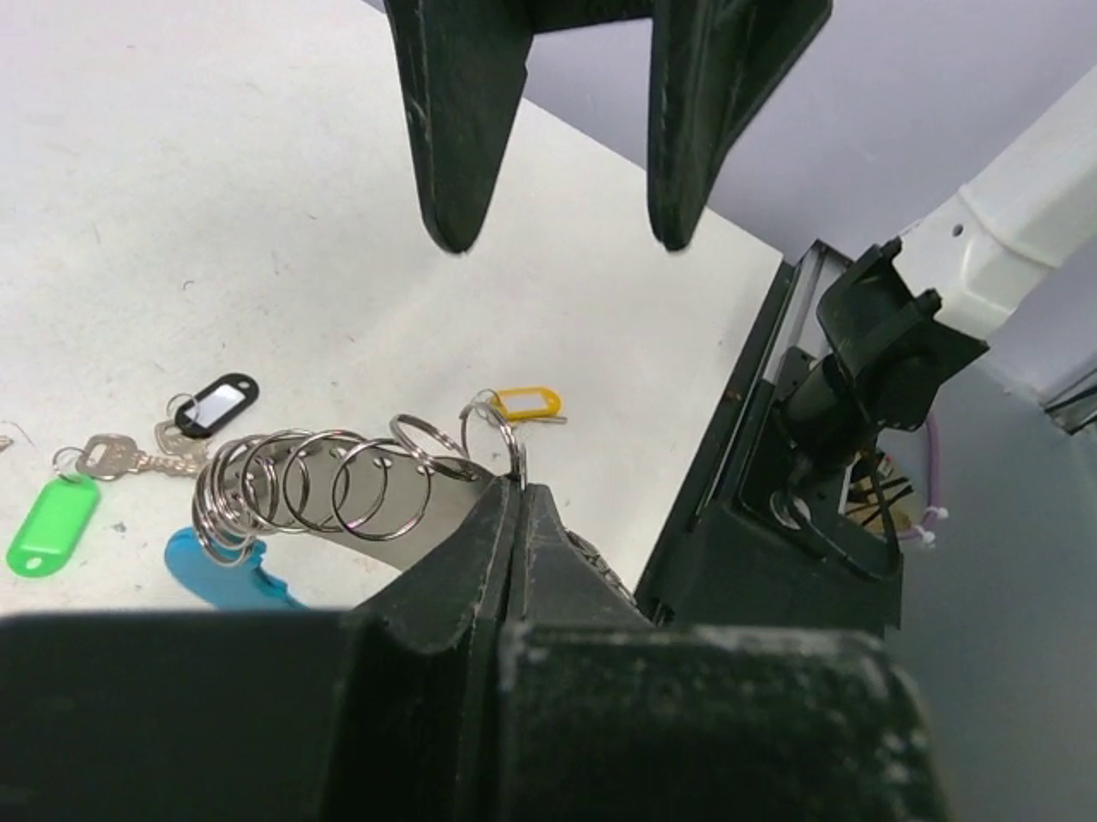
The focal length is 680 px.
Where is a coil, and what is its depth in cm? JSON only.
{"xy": [292, 480], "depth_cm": 15.1}
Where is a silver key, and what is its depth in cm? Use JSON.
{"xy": [112, 454], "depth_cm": 31.6}
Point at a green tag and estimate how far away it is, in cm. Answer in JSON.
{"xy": [47, 538], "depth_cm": 28.3}
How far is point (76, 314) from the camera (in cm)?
35.8
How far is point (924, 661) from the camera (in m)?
0.41
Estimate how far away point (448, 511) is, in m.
0.15
